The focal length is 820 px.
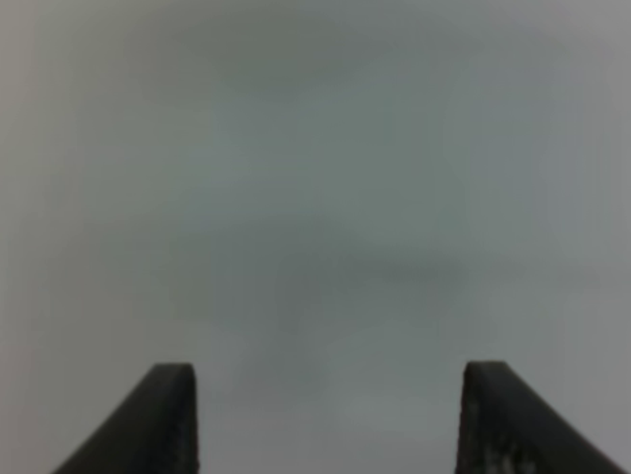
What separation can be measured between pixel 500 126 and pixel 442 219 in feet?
0.118

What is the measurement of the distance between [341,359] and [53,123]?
0.446 ft

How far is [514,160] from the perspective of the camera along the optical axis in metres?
0.261

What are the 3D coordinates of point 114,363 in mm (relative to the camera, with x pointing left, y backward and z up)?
(65, -267, -41)

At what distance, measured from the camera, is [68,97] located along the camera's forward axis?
297mm

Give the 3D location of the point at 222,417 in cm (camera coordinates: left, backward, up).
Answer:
(2.9, -25.5, -5.6)

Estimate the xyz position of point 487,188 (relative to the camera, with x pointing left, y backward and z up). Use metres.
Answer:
(-0.054, -0.260, 0.015)

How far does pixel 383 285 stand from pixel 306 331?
0.028 m

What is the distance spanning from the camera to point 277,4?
29.2cm

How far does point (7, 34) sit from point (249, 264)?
0.443 feet

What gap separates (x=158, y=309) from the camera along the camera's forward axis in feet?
0.883

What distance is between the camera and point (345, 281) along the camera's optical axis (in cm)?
26.0

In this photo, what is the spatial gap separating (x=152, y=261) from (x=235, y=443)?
2.60 inches

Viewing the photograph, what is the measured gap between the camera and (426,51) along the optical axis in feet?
0.908

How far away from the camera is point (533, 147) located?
0.855ft

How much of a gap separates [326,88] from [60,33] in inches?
4.16

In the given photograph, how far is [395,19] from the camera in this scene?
28.2 centimetres

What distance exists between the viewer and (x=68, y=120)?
29.5cm
